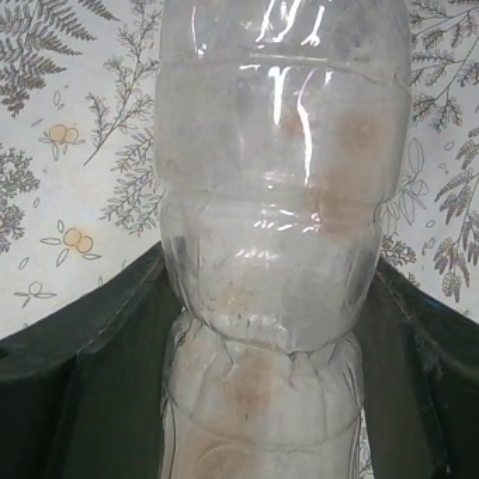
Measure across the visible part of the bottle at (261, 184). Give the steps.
Physical size ~ 4.4 cm
Edge pixels: (166, 184), (396, 184)
Apparent size = 396 - 166 = 230 px
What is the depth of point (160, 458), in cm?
11.4
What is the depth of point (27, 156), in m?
0.303
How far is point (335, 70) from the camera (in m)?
0.093
